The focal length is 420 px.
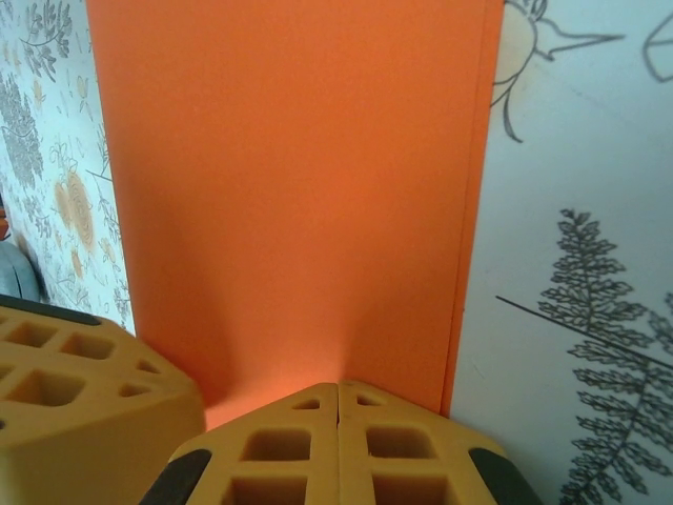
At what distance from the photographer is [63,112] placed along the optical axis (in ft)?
0.695

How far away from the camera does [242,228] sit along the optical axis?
0.101 meters

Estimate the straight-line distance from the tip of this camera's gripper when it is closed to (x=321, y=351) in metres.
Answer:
0.012

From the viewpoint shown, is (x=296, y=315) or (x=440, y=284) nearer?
(x=440, y=284)

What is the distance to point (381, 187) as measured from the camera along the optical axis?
0.072 m

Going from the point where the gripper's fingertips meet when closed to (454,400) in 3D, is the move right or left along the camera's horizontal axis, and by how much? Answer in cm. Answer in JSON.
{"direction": "right", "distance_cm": 2.0}

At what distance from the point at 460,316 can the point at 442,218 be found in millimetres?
16

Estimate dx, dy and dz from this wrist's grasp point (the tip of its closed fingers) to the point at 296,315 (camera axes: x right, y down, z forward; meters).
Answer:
(-0.010, -0.019, 0.003)

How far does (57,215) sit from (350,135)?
0.935 ft

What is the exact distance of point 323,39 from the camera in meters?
0.072

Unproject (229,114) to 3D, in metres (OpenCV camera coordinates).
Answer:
(-0.024, -0.031, 0.093)

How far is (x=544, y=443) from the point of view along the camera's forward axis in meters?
0.062

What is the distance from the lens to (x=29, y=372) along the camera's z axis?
0.079 metres

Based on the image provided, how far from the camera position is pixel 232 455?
0.063 meters

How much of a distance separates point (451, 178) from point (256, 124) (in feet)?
0.152

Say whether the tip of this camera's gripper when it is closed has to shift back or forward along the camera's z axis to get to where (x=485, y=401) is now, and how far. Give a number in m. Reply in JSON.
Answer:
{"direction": "back", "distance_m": 0.026}

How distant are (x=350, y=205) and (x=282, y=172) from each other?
1.9 cm

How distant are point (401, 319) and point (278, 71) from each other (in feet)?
0.175

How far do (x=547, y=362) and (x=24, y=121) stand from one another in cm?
35.6

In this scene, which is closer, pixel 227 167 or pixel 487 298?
pixel 487 298

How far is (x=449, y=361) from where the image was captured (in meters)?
0.071

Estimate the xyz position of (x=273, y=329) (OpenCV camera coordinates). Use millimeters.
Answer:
(-16, 20, 104)

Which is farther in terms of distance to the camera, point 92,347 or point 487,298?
point 92,347

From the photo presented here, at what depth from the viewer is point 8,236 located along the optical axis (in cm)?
52.8

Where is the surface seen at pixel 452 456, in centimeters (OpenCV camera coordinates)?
(1.7, 3.1, 6.2)
